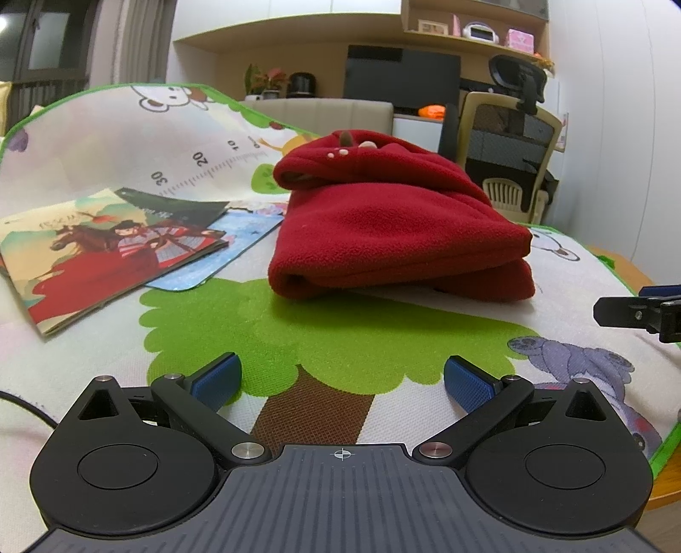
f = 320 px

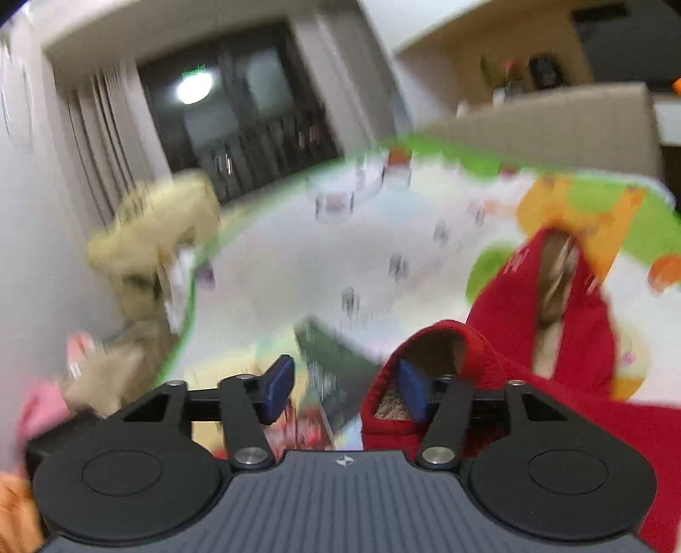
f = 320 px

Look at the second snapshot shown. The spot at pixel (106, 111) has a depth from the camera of 155.3 centimetres.
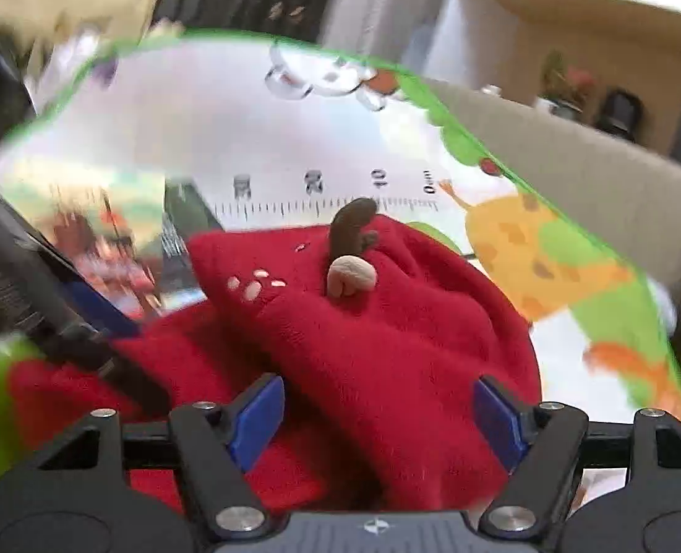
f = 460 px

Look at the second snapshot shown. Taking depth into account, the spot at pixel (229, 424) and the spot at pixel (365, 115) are 280.4 centimetres apart.
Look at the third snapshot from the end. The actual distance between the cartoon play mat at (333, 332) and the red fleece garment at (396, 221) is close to 8.5 centimetres.
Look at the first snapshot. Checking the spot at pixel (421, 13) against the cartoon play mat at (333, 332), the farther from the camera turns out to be the spot at pixel (421, 13).
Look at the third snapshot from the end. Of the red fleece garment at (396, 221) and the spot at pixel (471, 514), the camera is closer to the spot at pixel (471, 514).
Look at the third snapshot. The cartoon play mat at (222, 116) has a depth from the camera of 61.0 centimetres.
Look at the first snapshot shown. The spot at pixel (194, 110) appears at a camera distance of 58.3 centimetres.
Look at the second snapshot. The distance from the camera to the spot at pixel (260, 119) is 225.2 centimetres.
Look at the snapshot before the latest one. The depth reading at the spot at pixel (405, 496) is 4.5 centimetres.
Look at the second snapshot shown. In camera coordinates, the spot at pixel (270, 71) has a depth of 213.4 centimetres.
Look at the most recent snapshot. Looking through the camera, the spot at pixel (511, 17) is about 199.9 centimetres away.
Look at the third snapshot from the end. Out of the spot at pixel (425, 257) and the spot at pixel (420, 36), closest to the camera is the spot at pixel (425, 257).
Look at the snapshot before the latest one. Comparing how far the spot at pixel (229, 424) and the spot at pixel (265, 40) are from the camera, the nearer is the spot at pixel (229, 424).
